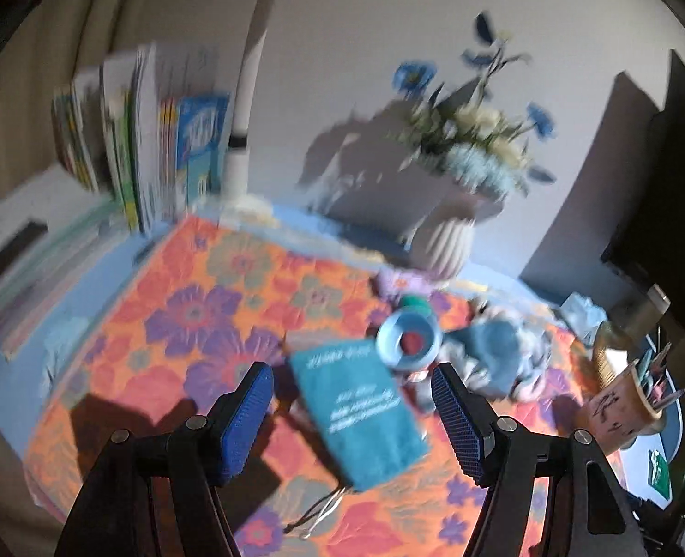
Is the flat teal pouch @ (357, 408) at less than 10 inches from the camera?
Yes
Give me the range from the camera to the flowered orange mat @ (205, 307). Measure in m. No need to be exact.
About 0.29 metres
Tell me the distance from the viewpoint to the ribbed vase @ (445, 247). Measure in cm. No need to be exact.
About 38 centimetres
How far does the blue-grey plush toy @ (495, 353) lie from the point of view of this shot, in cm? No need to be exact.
About 27 centimetres
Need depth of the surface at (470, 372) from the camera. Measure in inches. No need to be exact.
About 10 inches
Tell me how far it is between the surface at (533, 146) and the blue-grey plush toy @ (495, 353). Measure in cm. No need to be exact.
About 38 centimetres
